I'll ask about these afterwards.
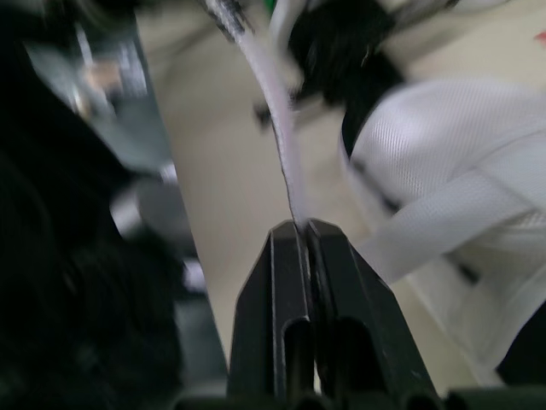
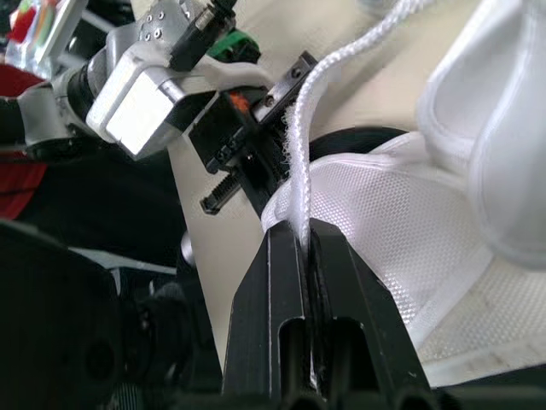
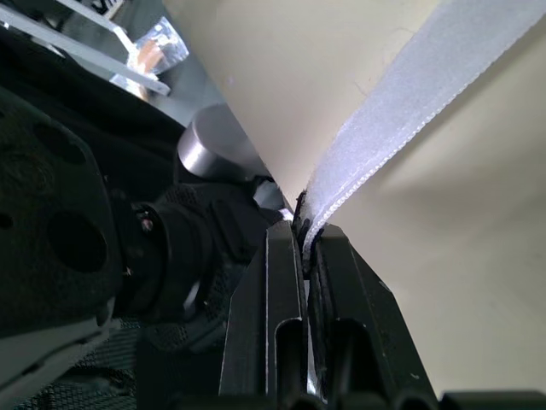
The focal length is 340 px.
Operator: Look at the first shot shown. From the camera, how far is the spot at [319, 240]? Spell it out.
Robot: Eight centimetres.
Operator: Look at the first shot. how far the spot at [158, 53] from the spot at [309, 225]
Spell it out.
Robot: Thirty-seven centimetres.
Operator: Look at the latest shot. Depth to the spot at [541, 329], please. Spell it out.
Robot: Nine centimetres.
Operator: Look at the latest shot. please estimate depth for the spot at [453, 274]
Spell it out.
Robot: Eleven centimetres.
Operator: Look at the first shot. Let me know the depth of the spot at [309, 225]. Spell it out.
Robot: Nine centimetres.
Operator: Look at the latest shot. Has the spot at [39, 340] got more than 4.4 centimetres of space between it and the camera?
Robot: Yes.
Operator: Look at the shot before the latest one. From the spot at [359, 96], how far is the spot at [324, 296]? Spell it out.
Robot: Twenty centimetres.
